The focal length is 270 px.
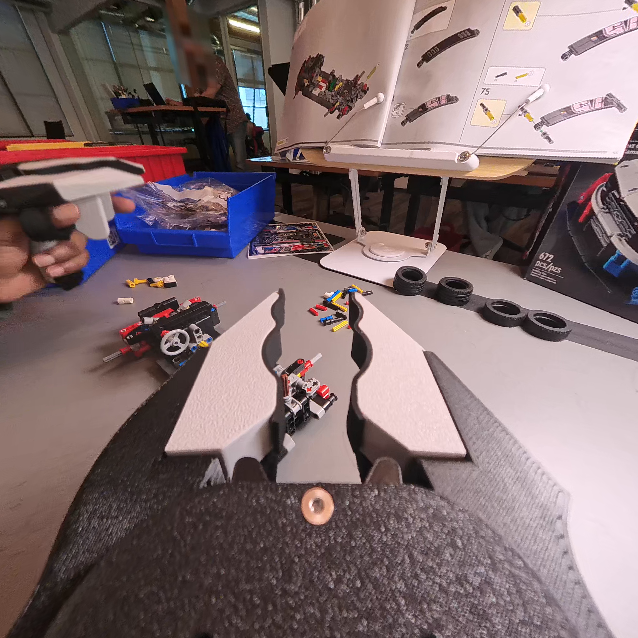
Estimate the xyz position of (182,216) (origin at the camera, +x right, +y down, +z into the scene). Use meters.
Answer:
(-0.245, -0.185, 0.482)

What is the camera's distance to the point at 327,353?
282mm

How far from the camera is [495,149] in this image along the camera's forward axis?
30.5cm

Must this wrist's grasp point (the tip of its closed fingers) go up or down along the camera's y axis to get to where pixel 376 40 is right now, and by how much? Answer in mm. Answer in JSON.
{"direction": "up", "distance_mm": 347}

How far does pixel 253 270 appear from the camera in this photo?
1.458 ft

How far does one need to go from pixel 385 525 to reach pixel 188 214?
1.798ft

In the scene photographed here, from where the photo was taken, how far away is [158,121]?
2818 millimetres

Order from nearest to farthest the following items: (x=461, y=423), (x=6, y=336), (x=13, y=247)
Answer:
(x=461, y=423)
(x=13, y=247)
(x=6, y=336)

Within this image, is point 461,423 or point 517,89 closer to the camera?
point 461,423

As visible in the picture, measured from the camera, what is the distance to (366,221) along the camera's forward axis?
2452mm

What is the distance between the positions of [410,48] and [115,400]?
20.33 inches

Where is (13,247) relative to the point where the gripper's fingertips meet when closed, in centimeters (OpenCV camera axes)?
(-27.5, -5.0, 8.8)

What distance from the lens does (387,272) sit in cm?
42.6

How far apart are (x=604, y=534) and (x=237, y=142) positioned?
4.16 metres

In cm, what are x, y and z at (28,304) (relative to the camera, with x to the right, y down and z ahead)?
(-39.2, -2.0, 36.2)

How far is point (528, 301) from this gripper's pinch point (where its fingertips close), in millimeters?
354

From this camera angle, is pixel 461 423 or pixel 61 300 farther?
pixel 61 300

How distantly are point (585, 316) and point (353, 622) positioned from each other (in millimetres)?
444

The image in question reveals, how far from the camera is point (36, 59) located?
16.308 ft

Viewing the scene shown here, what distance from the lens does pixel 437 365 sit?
87 millimetres

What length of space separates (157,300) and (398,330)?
0.37 meters

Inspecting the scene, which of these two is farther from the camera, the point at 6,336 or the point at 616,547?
the point at 6,336

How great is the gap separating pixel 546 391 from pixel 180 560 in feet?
0.99

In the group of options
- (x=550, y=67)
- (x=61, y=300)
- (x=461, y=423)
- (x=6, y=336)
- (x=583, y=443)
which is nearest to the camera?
(x=461, y=423)

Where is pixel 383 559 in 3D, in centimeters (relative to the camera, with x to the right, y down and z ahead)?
(1.0, 3.9, 4.3)

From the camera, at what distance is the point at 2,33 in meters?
4.62

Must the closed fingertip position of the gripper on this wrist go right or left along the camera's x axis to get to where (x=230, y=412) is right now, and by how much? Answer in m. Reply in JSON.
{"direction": "left", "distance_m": 0.024}
